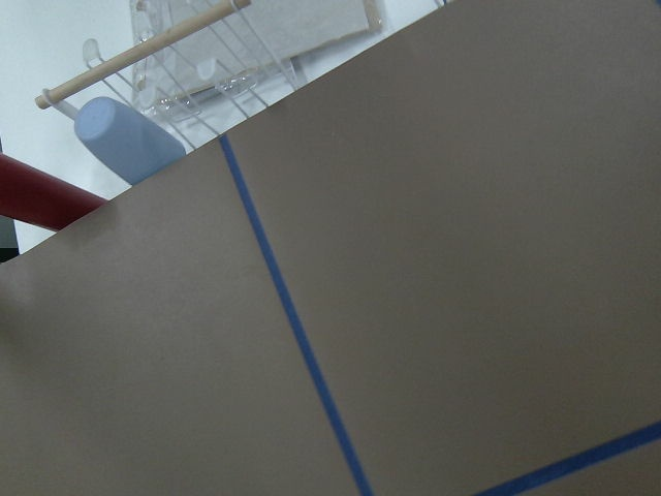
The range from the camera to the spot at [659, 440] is 325 mm.
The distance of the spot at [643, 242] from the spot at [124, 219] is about 485 mm.
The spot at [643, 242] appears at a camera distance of 356 mm.
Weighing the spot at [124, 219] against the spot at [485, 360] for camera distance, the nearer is the spot at [485, 360].
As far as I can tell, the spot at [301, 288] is 435 mm from the camera.
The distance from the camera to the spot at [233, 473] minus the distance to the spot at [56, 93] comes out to -70 mm.
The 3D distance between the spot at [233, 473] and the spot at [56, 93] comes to 407 mm.
